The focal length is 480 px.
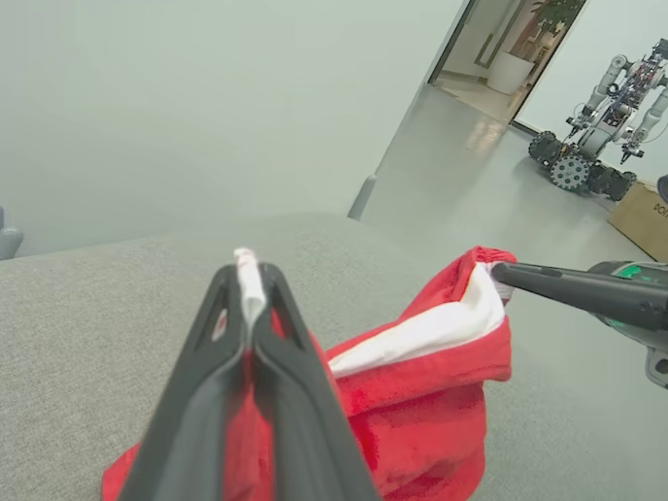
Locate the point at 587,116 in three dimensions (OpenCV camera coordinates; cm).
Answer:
(137.2, -73.6, 292.3)

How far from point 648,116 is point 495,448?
2.973 metres

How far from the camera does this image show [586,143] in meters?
2.827

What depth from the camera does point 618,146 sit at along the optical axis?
2.952 m

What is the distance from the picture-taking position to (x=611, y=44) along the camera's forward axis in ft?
10.314

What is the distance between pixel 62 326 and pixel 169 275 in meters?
0.119

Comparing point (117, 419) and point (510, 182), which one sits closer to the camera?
point (117, 419)

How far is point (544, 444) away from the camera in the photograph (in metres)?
0.472

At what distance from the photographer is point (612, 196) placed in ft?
9.287

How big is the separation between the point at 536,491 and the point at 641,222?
2.340m

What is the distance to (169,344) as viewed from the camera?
350 millimetres

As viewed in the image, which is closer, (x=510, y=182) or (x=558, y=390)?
(x=558, y=390)

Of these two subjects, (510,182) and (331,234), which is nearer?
(331,234)

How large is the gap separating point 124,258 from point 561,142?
2986 millimetres

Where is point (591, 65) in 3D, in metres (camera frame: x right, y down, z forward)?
(1.546, -1.129, 3.232)

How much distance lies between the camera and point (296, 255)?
1.782 ft

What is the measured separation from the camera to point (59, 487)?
0.762ft

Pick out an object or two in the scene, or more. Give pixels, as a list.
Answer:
- cardboard box (655, 211)
